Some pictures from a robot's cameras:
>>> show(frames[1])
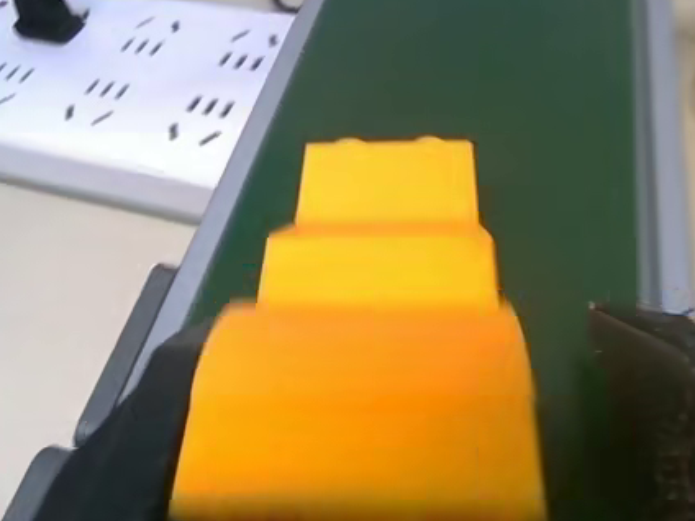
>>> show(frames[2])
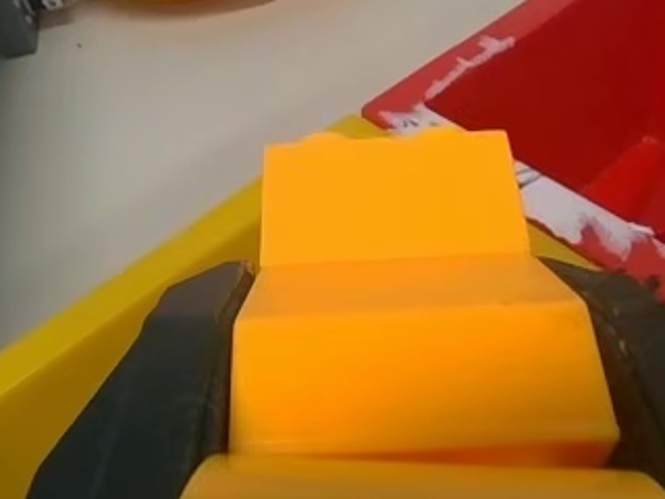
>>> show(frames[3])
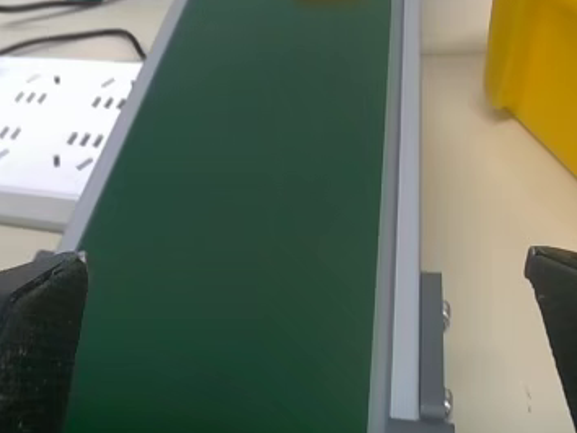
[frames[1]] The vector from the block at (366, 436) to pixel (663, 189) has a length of 0.09 meters.
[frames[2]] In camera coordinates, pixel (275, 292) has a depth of 0.08 meters.
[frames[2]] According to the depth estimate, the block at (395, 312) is 0.07 meters from the camera.
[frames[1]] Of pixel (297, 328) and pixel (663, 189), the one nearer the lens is pixel (297, 328).
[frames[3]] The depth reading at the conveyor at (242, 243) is 0.17 meters.
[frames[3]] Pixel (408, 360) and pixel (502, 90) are 0.17 meters apart.
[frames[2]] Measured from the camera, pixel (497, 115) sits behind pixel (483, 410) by 0.14 meters.
